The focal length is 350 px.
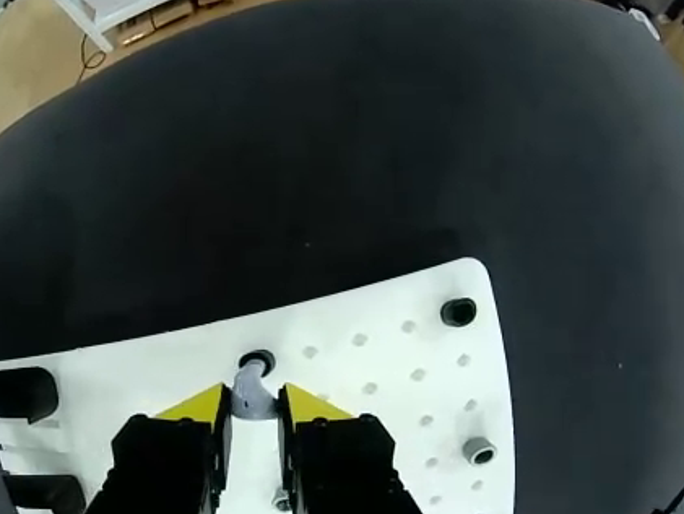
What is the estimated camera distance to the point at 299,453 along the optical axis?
0.07 meters

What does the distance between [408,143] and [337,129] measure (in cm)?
3.4

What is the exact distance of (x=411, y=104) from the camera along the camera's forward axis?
157 millimetres

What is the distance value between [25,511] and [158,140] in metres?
0.26

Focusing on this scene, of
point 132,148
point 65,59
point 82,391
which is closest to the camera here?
point 82,391

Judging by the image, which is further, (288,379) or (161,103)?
(161,103)

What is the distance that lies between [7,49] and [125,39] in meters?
1.40

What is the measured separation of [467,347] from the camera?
132 millimetres

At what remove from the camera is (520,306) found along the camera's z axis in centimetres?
14.0

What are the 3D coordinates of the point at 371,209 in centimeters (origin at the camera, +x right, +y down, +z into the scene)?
(1.3, -2.0, 14.7)

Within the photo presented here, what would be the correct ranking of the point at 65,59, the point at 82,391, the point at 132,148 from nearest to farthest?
the point at 82,391 → the point at 132,148 → the point at 65,59

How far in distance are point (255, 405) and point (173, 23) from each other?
1612 millimetres

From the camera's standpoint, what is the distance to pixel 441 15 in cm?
16.9

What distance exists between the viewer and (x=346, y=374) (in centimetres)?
12.9

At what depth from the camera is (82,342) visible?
0.14 meters

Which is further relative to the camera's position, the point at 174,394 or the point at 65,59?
the point at 65,59

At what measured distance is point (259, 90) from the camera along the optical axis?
0.521 feet

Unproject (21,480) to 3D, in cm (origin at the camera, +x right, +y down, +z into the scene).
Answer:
(-16.1, 12.4, 9.1)

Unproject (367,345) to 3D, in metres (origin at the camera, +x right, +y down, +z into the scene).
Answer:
(0.011, 0.034, 0.131)

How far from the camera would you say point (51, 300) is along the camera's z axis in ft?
0.46

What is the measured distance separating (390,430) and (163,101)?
200mm

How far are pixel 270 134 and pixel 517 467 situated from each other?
0.20 meters

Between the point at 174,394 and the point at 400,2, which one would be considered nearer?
the point at 174,394
